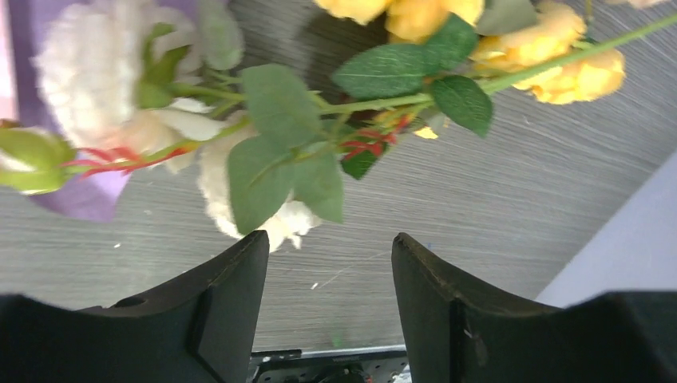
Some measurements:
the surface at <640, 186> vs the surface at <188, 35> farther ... the surface at <640, 186>
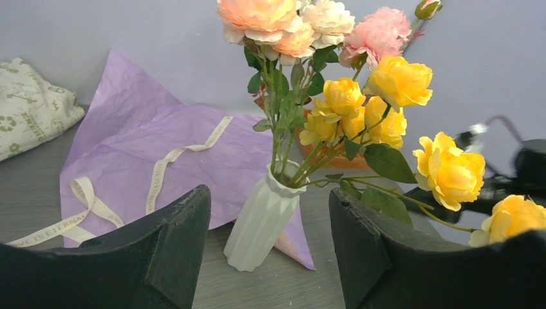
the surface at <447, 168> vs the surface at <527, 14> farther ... the surface at <527, 14>
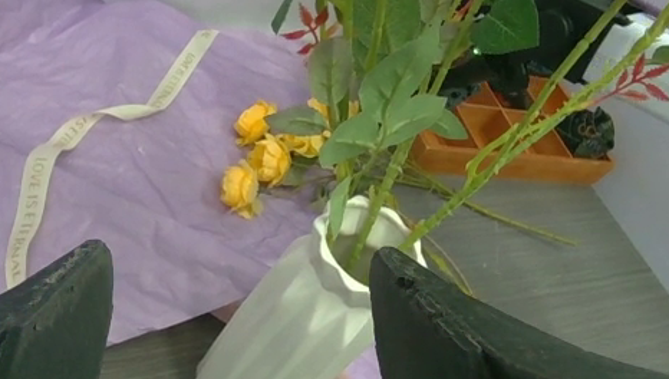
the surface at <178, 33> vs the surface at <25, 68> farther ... the surface at <178, 33>
